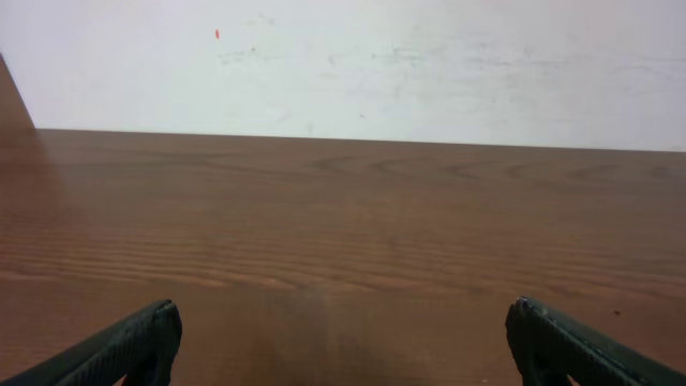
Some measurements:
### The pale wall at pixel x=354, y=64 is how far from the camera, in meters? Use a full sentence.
The pale wall at pixel x=354, y=64 is at a depth of 0.559 meters.

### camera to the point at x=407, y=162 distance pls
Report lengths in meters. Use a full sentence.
The estimated depth of the point at x=407, y=162 from the camera is 0.551 meters.

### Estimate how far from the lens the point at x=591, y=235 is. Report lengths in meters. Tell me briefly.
The depth of the point at x=591, y=235 is 0.407 meters.

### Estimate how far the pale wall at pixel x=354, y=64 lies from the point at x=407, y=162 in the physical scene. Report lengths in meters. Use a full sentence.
The 3D distance between the point at x=407, y=162 and the pale wall at pixel x=354, y=64 comes to 0.179 meters.

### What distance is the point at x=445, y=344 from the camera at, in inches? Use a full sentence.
The point at x=445, y=344 lies at roughly 11.0 inches from the camera.

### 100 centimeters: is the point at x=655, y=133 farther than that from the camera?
no

